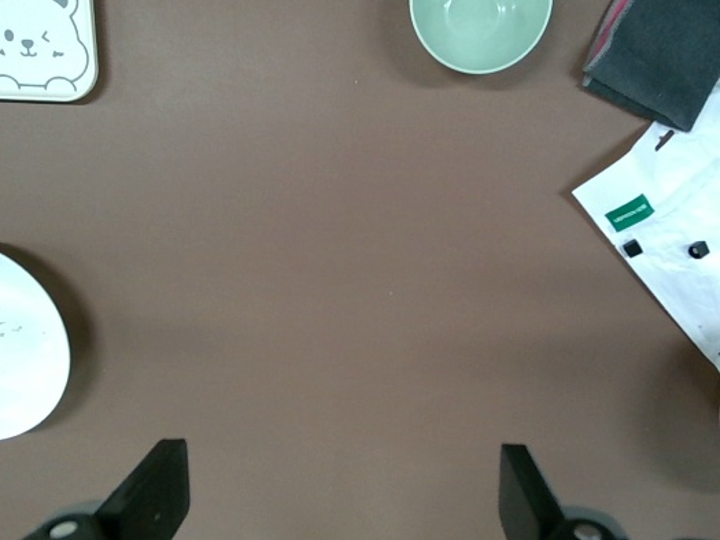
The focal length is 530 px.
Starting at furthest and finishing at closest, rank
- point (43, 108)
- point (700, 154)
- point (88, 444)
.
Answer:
point (88, 444)
point (43, 108)
point (700, 154)

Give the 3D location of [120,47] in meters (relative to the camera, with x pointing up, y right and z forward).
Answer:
(0.217, -0.234, 0.521)

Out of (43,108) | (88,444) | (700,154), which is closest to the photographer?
(700,154)

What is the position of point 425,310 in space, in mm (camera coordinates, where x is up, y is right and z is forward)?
(-43, 70, 559)

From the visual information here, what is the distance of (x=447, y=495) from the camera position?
23.88 inches

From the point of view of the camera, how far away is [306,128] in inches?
20.68

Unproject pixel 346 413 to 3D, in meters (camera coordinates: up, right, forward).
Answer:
(-0.159, -0.015, 0.592)

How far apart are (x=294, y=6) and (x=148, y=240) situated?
278mm

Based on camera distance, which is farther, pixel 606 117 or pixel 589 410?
pixel 589 410

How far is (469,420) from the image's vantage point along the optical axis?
58.4 centimetres

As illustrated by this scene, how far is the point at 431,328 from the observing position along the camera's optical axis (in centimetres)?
56.3

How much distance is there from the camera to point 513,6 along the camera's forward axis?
47.0 cm

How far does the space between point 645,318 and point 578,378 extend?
9.5 centimetres

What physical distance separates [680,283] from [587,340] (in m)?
0.111

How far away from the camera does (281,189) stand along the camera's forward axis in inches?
21.30

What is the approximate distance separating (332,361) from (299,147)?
8.99 inches

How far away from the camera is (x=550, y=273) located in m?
0.540

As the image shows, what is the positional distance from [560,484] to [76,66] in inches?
26.62

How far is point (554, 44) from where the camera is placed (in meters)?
0.491

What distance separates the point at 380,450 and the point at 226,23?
0.473 meters

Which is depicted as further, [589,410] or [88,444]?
[88,444]

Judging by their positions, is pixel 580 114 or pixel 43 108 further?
pixel 43 108

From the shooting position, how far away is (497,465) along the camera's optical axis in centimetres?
59.4
